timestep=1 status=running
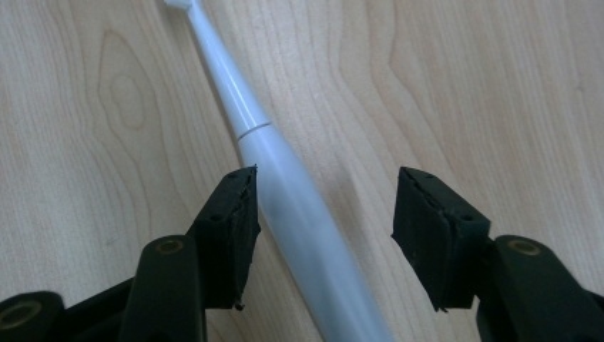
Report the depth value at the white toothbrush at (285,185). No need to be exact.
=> Roughly 0.11 m from the viewpoint.
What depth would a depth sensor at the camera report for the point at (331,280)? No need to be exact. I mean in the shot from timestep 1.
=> Close to 0.12 m.
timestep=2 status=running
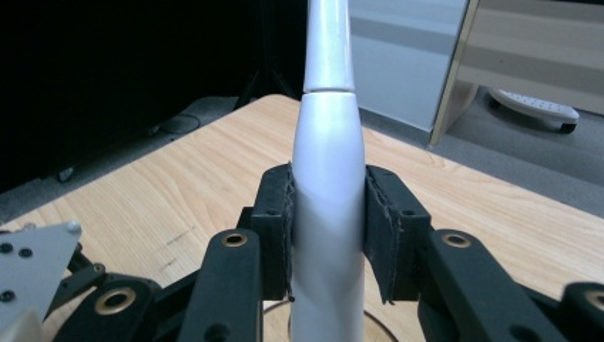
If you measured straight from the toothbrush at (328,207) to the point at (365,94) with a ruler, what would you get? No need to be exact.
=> ~1.46 m
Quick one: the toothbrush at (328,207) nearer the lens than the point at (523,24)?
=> Yep
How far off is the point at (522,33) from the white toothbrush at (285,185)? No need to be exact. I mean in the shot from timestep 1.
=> Best guess: 0.15 m.
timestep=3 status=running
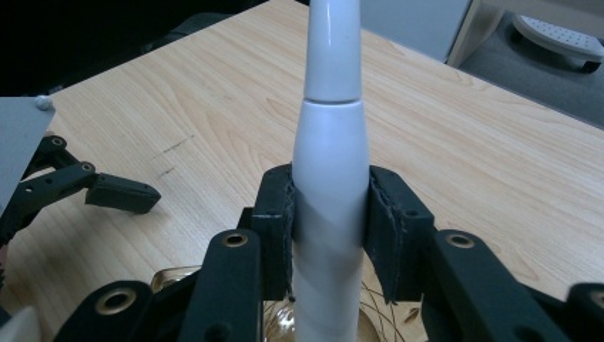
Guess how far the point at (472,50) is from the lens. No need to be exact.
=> It's 1.40 m away.
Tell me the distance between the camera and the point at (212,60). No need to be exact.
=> The depth is 0.34 m.
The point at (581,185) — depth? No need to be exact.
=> It's roughly 0.24 m from the lens.
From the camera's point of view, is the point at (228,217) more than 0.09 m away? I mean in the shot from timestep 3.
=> Yep
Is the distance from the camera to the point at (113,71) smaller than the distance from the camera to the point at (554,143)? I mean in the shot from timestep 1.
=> Yep
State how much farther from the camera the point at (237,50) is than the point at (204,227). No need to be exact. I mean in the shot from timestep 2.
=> The point at (237,50) sits 1.40 m further back.
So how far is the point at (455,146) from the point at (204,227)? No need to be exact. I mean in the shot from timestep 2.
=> Around 1.35 m, point to point.
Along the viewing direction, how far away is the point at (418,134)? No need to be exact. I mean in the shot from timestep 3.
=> Around 0.27 m.
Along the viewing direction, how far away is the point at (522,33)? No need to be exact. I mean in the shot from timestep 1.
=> Roughly 0.16 m.
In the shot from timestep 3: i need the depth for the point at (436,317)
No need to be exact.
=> Around 0.07 m.
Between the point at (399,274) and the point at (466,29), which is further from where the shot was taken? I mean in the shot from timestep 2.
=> The point at (466,29) is the more distant one.
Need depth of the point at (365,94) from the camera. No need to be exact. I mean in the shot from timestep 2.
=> Roughly 1.47 m from the viewpoint.
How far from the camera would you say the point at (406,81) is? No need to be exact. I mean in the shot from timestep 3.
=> Roughly 0.32 m.
